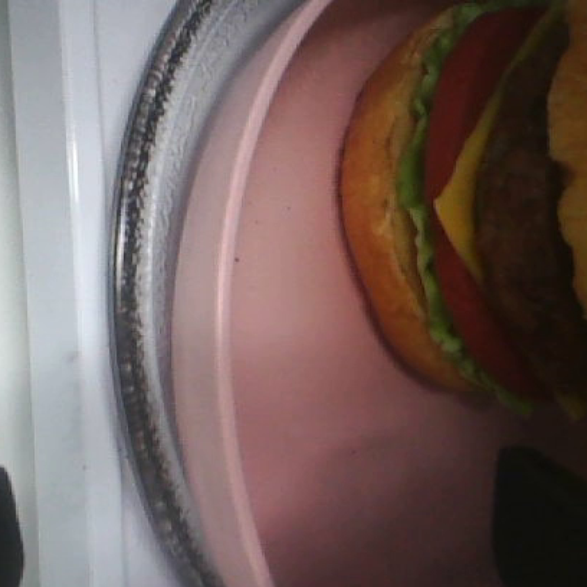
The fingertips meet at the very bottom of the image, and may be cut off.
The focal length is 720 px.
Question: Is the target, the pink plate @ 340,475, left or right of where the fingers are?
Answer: Going by the photo, right.

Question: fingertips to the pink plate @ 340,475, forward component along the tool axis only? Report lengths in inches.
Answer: About 2.9 inches.

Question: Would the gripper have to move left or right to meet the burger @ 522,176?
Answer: The answer is right.

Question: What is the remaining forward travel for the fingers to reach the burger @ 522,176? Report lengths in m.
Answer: That'd be 0.066 metres.

